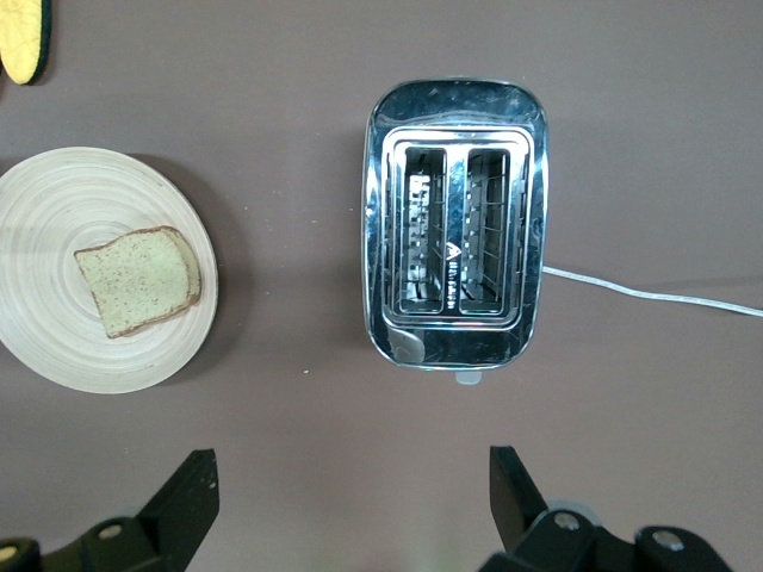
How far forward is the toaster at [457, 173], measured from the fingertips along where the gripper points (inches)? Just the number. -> 9.1
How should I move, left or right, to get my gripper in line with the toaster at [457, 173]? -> right
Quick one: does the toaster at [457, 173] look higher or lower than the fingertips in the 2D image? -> higher
